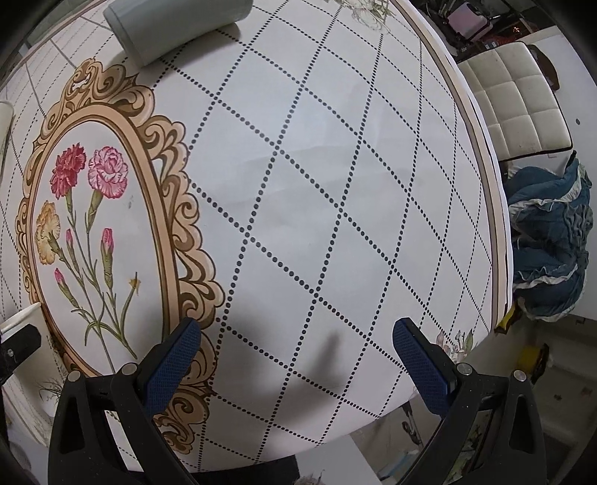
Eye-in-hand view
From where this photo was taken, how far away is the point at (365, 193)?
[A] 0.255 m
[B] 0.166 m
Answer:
[B] 0.166 m
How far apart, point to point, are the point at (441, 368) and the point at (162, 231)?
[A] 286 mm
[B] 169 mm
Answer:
[B] 169 mm
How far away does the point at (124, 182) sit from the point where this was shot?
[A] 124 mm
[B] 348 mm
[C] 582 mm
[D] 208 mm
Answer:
[A] 124 mm
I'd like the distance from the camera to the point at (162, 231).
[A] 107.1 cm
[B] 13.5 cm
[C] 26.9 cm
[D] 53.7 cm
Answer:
[B] 13.5 cm
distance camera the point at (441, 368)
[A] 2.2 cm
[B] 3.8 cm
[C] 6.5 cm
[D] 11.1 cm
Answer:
[C] 6.5 cm
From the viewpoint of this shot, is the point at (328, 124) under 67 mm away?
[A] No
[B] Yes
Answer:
[A] No
